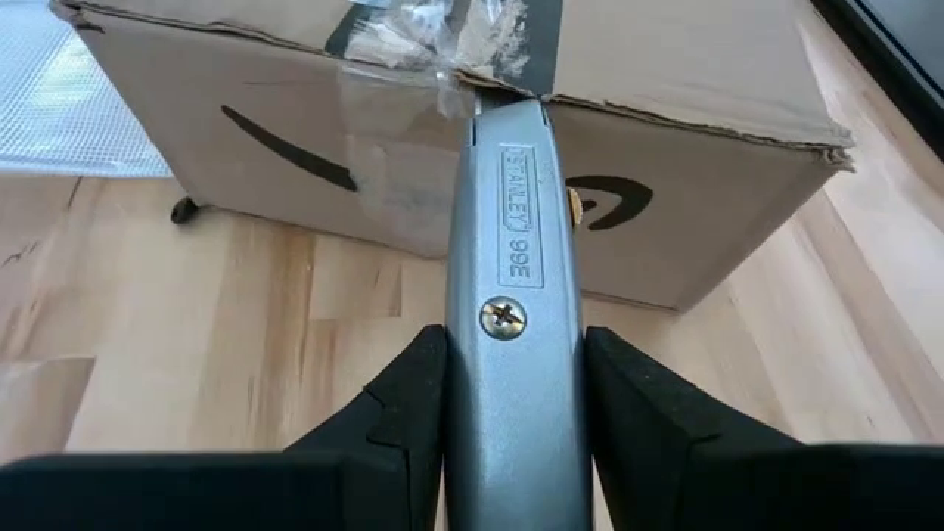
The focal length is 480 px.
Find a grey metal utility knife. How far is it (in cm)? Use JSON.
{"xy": [515, 295], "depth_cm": 9.7}
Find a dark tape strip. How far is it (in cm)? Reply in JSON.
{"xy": [540, 47], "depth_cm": 15.7}
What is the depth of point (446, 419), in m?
0.088
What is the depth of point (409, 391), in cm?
7.3
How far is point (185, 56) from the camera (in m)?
0.165
